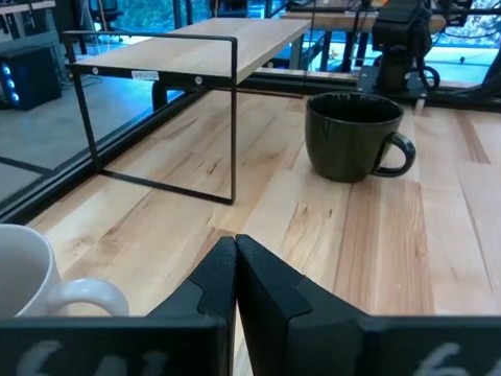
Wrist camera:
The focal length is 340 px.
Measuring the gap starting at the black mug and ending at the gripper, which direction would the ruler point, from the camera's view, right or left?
left
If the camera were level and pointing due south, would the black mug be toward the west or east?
west
